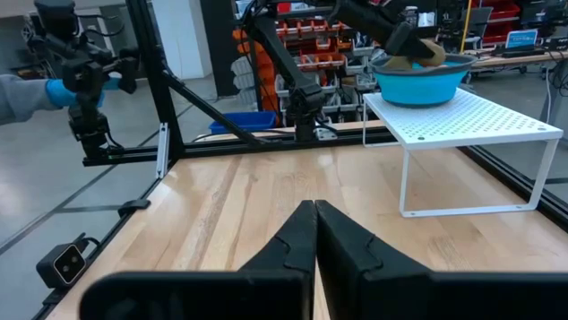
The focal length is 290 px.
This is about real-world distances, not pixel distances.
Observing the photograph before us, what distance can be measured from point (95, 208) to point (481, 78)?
5.166 m

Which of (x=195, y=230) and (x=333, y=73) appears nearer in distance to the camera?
(x=195, y=230)

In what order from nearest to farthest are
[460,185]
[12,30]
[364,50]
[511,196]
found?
[511,196] < [460,185] < [364,50] < [12,30]

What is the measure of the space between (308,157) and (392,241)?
1.130ft

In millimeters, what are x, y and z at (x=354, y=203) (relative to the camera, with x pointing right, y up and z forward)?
(130, -80, 535)

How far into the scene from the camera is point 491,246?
405 millimetres

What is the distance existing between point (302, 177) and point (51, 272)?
1.492 ft

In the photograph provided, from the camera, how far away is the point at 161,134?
0.747 metres

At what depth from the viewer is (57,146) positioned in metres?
3.626

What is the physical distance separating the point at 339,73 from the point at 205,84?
3.032 m

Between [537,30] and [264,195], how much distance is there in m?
2.848

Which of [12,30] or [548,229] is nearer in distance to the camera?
[548,229]

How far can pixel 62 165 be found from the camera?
3064mm

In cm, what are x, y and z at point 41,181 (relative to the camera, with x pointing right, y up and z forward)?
(-232.3, -20.6, 273.9)

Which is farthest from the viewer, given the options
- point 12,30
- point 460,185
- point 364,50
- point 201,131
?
point 12,30

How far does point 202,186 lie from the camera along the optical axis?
0.651 metres

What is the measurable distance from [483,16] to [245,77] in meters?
3.140

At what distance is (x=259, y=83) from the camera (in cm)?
275.4

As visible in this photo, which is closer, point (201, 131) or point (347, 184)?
point (347, 184)

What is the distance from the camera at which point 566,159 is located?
2253mm

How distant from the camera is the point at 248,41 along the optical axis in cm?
263.1

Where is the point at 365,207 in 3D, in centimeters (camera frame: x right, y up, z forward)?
(14.6, -8.6, 52.1)

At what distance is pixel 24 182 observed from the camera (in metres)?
2.754
